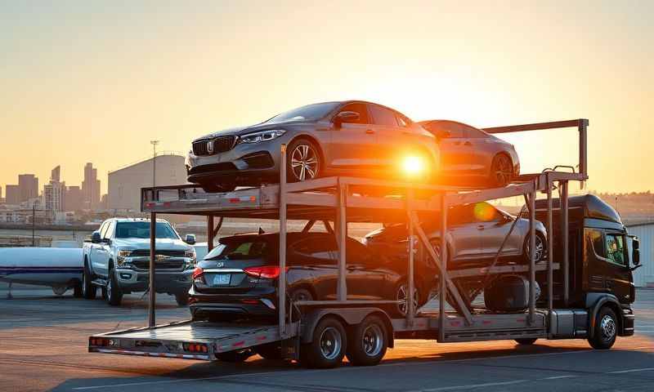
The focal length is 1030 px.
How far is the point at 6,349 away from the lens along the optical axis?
55.0 ft

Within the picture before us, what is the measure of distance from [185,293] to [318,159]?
15519 mm

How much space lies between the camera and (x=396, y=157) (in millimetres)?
15578

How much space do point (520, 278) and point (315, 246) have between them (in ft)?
15.8

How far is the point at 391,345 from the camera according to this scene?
14.8m

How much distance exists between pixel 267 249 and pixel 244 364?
6.68ft

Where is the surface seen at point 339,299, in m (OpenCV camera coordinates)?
(0.17, 1.42, 14.17)

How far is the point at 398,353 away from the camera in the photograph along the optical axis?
17328 millimetres

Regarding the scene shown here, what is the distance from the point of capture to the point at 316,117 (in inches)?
582

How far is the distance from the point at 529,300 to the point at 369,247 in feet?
11.4

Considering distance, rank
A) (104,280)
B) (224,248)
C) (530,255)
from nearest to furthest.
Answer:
(224,248)
(530,255)
(104,280)

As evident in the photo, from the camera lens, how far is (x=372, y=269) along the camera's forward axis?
1510 cm

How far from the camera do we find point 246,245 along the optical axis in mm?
14273

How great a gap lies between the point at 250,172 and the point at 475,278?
17.1 feet

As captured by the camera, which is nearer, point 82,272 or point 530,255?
point 530,255

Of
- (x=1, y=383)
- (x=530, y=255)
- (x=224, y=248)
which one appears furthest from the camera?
(x=530, y=255)

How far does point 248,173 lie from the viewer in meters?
14.0

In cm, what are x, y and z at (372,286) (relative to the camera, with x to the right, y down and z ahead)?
(66, 132, 1506)

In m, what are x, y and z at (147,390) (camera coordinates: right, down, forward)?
(-2.00, 2.18, 11.51)

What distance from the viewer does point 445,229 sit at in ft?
52.0

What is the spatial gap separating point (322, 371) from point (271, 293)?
1231 mm

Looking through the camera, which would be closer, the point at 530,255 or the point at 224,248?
the point at 224,248

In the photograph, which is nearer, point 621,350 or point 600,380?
point 600,380
